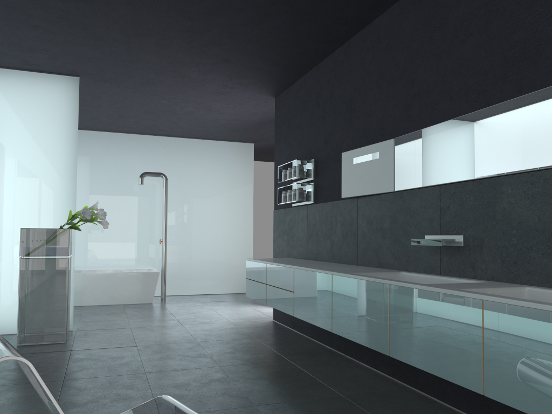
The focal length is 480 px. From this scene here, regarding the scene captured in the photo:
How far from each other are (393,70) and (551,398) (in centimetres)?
351

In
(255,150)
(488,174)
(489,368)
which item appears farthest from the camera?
(255,150)

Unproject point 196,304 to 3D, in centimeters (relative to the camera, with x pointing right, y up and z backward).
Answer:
(-165, -180, -991)

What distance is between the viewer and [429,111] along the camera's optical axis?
4324 millimetres

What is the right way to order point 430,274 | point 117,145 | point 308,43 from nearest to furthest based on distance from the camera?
point 430,274, point 308,43, point 117,145

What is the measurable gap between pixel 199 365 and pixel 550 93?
412cm

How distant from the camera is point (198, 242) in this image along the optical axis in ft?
37.8

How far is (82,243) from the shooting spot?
1064cm

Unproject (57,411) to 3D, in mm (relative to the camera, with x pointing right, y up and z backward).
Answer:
(-1006, -894, -2206)

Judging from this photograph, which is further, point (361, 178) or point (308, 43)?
point (308, 43)

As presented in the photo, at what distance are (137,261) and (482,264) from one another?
8.81 metres

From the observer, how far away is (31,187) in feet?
22.6

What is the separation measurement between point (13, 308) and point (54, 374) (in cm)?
245

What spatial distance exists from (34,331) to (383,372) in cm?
436

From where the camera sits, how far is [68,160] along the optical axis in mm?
7061

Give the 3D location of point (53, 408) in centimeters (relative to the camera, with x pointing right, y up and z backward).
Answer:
(-109, -94, -235)

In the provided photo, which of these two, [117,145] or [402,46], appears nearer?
[402,46]

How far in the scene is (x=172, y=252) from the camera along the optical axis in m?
11.3

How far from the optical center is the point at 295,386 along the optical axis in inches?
176

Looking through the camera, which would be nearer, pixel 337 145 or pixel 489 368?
pixel 489 368

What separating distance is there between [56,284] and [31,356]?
3.27ft

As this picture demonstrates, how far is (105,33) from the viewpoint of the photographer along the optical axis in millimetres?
5645

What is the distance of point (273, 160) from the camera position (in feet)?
48.7
